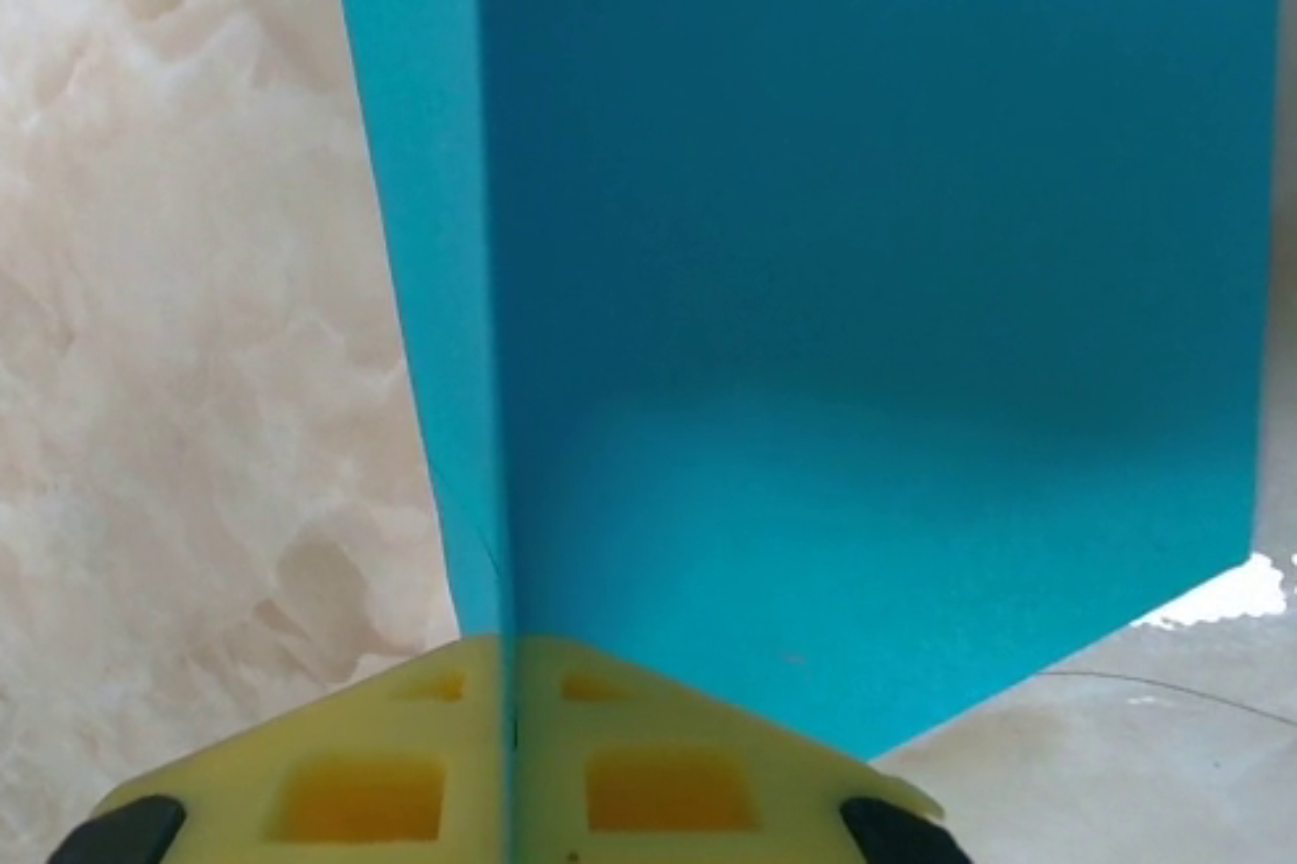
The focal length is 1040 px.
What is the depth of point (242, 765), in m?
0.067
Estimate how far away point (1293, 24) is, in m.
0.075
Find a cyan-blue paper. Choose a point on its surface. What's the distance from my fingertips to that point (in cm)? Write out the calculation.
Where the fingertips would meet: at (520, 684), depth ≈ 9.3 cm
Cyan-blue paper: at (812, 6), depth ≈ 9.0 cm
Ahead = object depth − fingertip depth = 9.0 − 9.3 = -0.3 cm
Right of the fingertips ≈ 2.6 cm
Down from the fingertips ≈ -6.1 cm
Total distance = √(ahead² + right² + down²) = √((-0.3)² + 2.6² + (-6.1)²) = 6.6 cm
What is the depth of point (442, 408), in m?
0.146
